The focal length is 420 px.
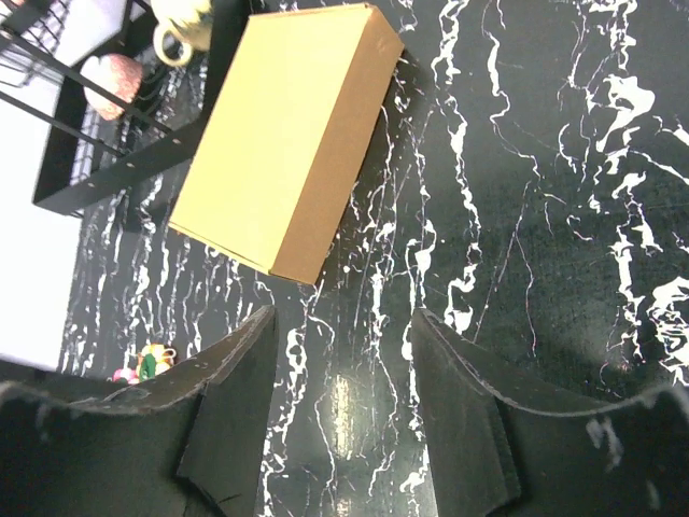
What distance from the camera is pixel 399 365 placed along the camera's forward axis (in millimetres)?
353

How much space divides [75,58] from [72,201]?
0.32 m

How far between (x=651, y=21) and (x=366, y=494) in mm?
419

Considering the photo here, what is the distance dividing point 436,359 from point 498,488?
4.4 centimetres

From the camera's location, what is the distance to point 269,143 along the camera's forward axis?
41.1 cm

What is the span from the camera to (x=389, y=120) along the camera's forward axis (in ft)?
1.36

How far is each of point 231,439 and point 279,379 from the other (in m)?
0.35

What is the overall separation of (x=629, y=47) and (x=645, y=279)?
0.17 m

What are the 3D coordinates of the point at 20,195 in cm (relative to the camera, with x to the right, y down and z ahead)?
(-57.0, -11.8, 72.4)

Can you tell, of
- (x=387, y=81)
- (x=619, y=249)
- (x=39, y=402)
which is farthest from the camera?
(x=387, y=81)

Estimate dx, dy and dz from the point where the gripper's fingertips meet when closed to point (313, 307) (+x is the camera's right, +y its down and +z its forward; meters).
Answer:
(-0.033, 0.024, 0.269)

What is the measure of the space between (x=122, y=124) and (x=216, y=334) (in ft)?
1.62

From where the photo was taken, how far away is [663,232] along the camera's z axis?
10.54 inches

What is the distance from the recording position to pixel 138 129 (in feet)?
2.35

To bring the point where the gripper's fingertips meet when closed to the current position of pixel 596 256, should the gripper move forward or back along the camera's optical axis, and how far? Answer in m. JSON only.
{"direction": "forward", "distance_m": 0.137}

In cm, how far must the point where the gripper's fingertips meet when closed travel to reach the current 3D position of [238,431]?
6.2

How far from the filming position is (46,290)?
2.407ft

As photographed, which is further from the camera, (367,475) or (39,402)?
(367,475)

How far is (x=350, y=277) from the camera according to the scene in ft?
1.31

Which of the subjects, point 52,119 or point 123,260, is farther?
point 123,260

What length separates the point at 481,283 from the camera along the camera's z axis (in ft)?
1.08

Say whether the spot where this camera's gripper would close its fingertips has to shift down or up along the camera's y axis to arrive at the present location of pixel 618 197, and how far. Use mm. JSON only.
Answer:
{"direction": "up", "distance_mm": 64}

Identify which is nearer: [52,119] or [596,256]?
[596,256]

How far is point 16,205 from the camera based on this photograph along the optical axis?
71.6cm

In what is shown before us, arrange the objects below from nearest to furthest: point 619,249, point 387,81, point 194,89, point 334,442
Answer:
point 619,249 < point 334,442 < point 387,81 < point 194,89

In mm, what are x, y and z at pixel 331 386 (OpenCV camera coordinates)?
(-17, 113, 389)

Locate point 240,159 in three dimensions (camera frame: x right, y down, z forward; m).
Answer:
(-0.111, -0.106, 0.433)
